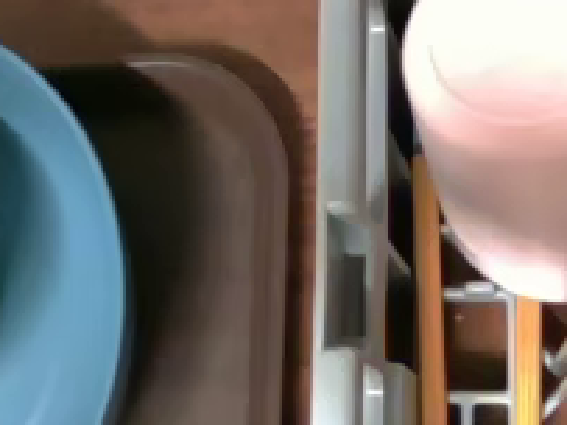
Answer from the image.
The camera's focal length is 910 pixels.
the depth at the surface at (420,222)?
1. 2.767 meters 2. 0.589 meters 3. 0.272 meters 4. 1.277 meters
3. 0.272 meters

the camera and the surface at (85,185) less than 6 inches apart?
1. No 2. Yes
1. No

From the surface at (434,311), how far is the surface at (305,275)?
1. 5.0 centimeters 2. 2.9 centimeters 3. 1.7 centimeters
1. 5.0 centimeters

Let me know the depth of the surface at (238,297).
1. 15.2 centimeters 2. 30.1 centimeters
2. 30.1 centimeters

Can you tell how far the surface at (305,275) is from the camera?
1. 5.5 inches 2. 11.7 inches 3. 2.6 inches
2. 11.7 inches

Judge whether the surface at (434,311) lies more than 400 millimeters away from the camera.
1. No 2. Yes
1. No

